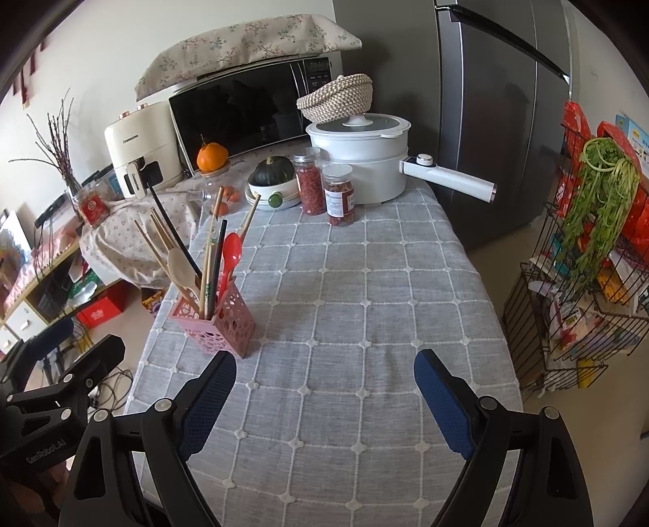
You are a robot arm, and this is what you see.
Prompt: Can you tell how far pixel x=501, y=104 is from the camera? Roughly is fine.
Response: ~0.41 m

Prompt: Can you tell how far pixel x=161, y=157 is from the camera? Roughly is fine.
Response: ~0.55 m

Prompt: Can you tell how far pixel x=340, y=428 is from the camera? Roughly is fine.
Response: ~0.25 m

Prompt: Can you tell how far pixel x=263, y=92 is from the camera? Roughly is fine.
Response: ~0.50 m

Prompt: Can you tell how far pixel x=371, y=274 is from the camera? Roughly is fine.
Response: ~0.41 m

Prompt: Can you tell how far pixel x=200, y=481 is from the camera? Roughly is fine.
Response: ~0.21 m

